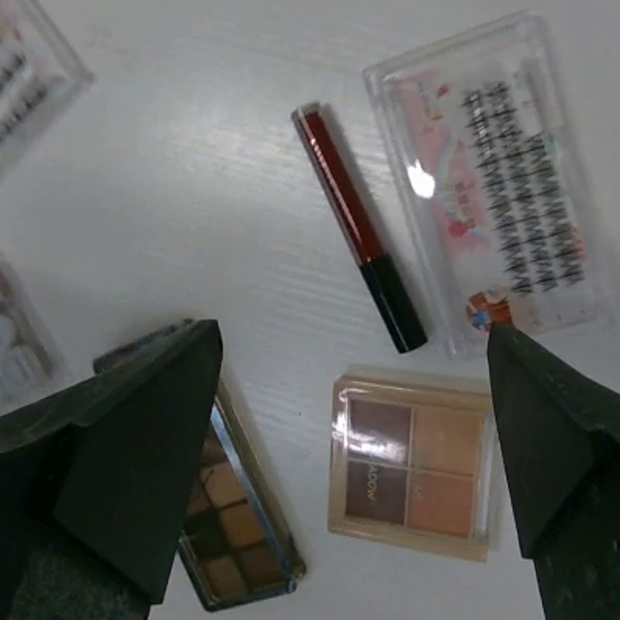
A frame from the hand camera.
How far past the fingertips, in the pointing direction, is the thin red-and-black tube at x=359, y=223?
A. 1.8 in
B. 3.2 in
B
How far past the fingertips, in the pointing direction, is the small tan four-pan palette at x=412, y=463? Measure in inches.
0.6 in
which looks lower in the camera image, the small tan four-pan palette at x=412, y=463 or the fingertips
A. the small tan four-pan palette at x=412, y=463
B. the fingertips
A
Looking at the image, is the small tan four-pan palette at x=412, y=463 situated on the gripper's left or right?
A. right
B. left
A
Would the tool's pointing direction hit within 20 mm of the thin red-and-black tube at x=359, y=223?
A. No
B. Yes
A
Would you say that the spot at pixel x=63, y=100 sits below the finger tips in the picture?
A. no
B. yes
A
